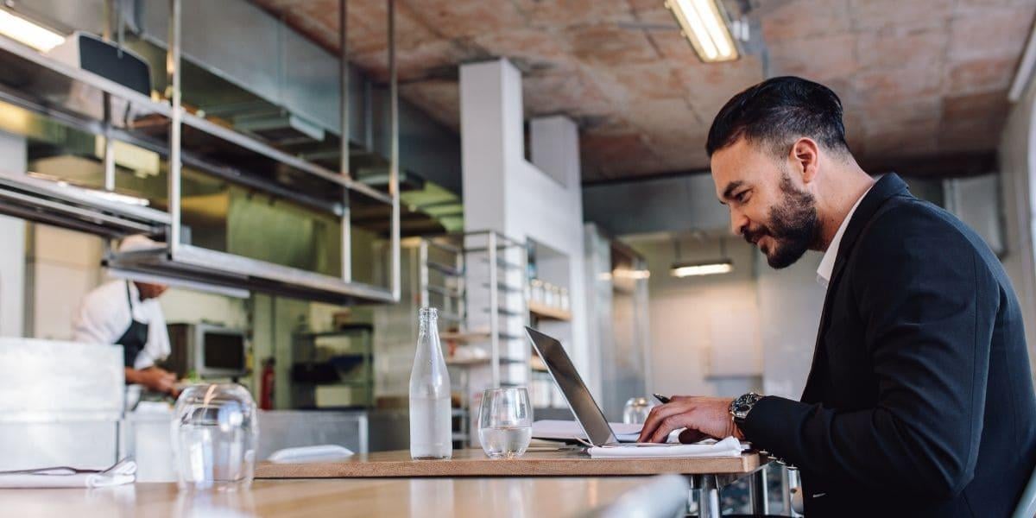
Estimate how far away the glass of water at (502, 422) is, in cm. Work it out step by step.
Edges: (505, 386), (505, 458)
Physical span: about 12.0 cm
Span in the image = 458 - 386 = 72 px
Focal length: about 1050 px
Distance = focal length * physical span / span in the image = 1050 * 12.0 / 72 = 175.0 cm
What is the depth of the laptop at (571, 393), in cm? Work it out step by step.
Edges: (536, 330), (604, 445)
Physical span: about 25.4 cm
Span in the image = sqrt((604 - 536)^2 + (445 - 330)^2) = 134 px
Distance = focal length * physical span / span in the image = 1050 * 25.4 / 134 = 199.0 cm
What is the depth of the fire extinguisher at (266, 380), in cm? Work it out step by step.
Edges: (269, 356), (265, 410)
Physical span: about 40.8 cm
Span in the image = sqrt((269 - 265)^2 + (410 - 356)^2) = 54 px
Distance = focal length * physical span / span in the image = 1050 * 40.8 / 54 = 793.3 cm
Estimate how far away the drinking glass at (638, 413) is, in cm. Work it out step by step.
Edges: (623, 405), (654, 405)
Physical span: about 8.3 cm
Span in the image = 654 - 623 = 31 px
Distance = focal length * physical span / span in the image = 1050 * 8.3 / 31 = 281.1 cm
